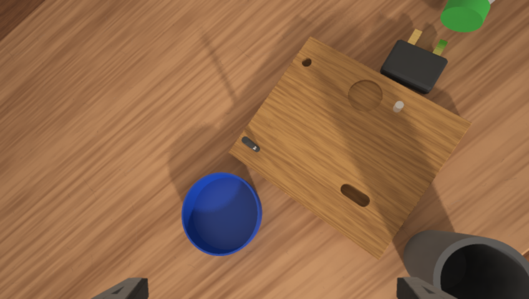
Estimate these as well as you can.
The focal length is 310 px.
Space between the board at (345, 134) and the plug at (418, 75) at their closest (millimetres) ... 4
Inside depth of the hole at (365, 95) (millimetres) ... 4
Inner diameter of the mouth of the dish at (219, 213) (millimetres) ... 65
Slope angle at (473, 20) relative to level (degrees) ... 90
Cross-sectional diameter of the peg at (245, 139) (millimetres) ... 6
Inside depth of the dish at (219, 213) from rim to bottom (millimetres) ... 17
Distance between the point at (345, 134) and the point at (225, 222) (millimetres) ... 128
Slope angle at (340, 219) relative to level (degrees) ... 0
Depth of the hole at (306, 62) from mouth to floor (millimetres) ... 10
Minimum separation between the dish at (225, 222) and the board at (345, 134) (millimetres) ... 11
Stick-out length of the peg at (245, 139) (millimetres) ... 39
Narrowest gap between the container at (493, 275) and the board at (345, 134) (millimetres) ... 12
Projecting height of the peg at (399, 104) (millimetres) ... 10
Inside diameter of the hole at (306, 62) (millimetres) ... 9
